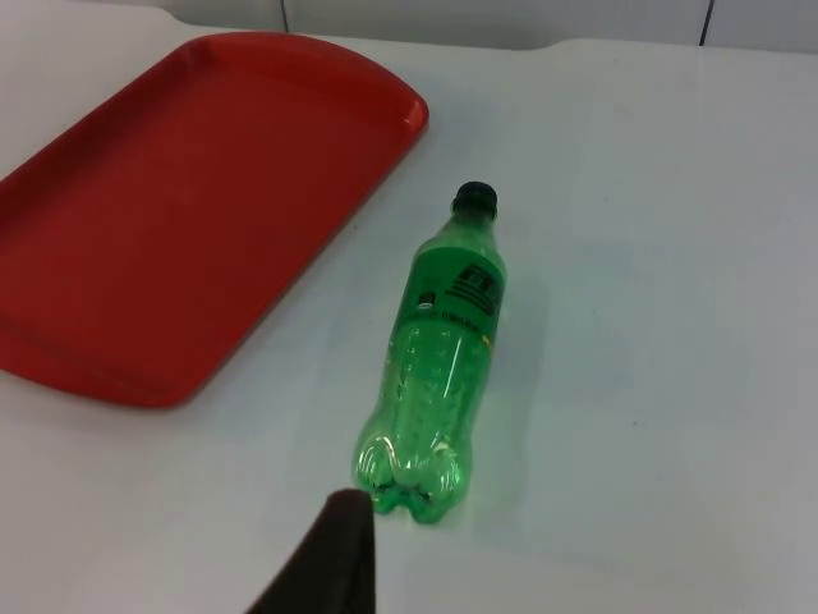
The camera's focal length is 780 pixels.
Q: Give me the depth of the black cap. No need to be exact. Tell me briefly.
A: Close to 53 cm.
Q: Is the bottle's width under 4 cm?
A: no
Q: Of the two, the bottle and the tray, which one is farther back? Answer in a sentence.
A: That would be the tray.
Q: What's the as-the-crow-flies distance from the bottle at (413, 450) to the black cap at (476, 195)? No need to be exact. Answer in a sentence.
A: It's about 21 cm.
